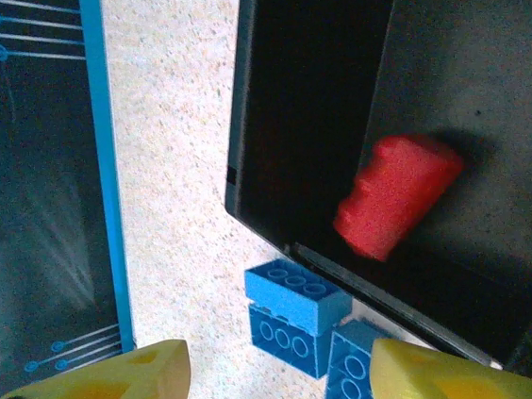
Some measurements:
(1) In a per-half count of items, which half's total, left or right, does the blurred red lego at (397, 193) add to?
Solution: right
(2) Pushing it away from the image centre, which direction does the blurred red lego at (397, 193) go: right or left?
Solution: right
